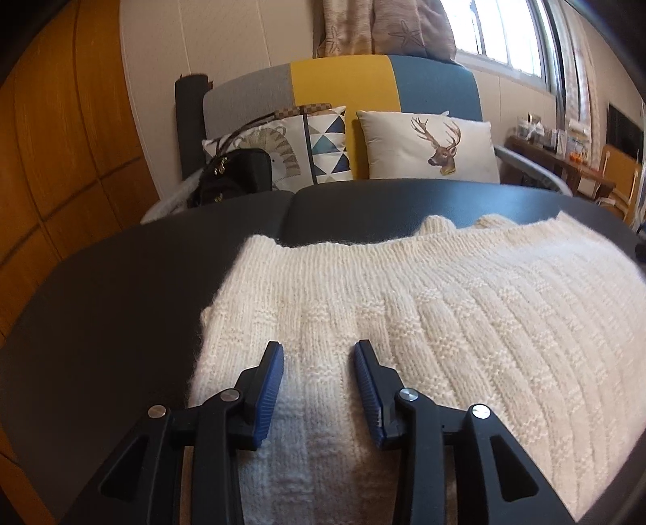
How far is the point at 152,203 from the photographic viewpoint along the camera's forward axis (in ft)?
3.741

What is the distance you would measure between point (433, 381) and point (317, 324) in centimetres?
6.6

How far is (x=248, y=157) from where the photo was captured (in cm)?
63.3

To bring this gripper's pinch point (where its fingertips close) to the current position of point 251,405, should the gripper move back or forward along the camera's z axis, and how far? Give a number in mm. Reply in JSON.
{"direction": "back", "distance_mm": 60}

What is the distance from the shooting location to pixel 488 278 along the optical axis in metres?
0.139

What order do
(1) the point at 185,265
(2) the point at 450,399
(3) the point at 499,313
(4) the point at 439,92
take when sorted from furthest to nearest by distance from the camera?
1. (4) the point at 439,92
2. (1) the point at 185,265
3. (3) the point at 499,313
4. (2) the point at 450,399

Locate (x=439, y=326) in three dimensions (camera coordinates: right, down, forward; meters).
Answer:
(0.060, 0.022, 0.111)

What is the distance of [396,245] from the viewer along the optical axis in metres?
0.181

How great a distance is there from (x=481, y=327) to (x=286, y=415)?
104 mm

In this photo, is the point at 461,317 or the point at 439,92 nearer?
the point at 461,317

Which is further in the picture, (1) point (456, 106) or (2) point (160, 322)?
(1) point (456, 106)

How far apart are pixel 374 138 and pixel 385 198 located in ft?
1.685

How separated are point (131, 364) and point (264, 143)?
74.4 cm

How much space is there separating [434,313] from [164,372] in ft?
0.646

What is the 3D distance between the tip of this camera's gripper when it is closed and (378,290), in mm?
49

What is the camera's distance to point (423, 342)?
10.6cm

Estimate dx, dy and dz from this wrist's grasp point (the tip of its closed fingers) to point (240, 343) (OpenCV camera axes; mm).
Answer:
(-38, -4, -13)

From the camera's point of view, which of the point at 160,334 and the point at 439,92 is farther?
the point at 439,92

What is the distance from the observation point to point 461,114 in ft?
2.218

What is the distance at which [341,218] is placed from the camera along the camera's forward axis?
0.991ft

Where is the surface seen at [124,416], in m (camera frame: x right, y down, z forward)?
(-0.153, 0.106, 0.129)

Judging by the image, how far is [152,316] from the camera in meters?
0.213

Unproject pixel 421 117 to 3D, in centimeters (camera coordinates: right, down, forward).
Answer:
(34.9, -55.5, 65.1)

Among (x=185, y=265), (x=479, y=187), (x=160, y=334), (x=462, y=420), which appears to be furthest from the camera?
(x=479, y=187)

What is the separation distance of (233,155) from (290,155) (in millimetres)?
179

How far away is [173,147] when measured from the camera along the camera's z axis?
102.6 cm

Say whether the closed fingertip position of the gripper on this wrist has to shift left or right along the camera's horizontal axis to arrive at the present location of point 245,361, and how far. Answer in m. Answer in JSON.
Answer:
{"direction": "left", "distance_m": 0.034}
